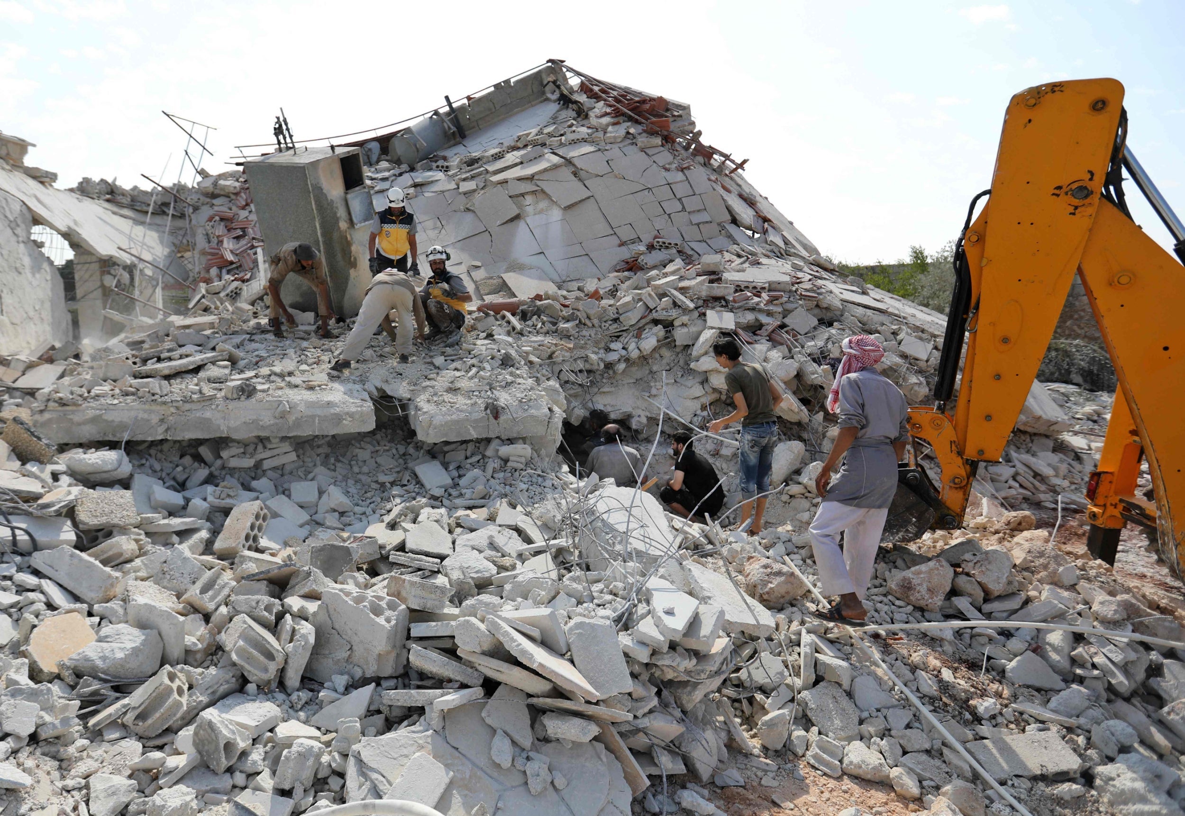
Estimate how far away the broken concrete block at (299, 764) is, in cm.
280.9
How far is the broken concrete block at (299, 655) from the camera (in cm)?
329.7
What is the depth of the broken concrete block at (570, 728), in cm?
299.2
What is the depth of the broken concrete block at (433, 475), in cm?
531.6
